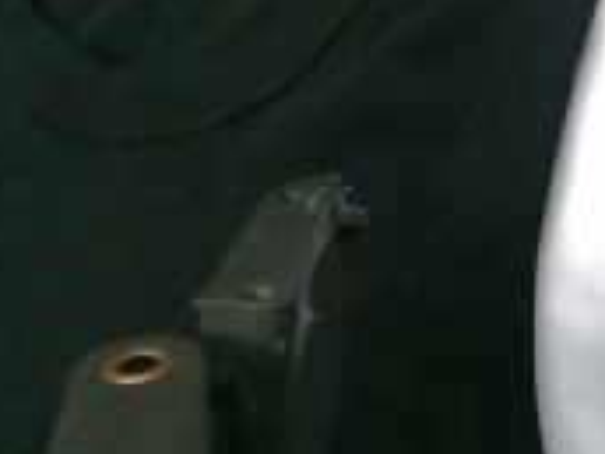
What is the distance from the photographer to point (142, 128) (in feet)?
0.559

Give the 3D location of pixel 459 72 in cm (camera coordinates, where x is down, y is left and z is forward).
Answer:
(-2.9, -3.0, 14.2)

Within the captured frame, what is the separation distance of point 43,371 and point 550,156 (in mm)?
99

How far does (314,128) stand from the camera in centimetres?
15.2

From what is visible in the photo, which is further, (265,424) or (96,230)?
(96,230)

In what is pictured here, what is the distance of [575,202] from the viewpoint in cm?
12.7

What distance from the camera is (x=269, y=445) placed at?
7.4 centimetres

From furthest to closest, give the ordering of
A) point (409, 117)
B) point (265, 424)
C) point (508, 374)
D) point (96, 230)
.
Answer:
point (96, 230) > point (409, 117) > point (508, 374) > point (265, 424)

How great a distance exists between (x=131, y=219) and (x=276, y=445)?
9.7 cm

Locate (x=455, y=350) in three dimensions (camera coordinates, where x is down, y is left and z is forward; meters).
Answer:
(0.020, -0.025, 0.125)

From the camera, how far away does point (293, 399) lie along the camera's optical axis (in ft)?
0.242

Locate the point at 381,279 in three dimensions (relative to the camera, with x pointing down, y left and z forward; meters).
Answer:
(0.009, -0.014, 0.134)

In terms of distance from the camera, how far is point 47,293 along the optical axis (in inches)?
6.50

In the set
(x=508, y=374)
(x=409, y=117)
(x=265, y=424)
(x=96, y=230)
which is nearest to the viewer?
(x=265, y=424)

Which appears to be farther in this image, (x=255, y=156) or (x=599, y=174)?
(x=255, y=156)

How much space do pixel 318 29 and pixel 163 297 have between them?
62mm

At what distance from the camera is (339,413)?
11.7 cm

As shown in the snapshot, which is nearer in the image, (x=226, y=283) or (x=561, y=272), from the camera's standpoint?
(x=226, y=283)

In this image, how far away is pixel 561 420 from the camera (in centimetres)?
11.5

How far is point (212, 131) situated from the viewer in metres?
0.163

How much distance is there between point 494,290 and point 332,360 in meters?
0.047

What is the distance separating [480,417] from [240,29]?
0.098 meters
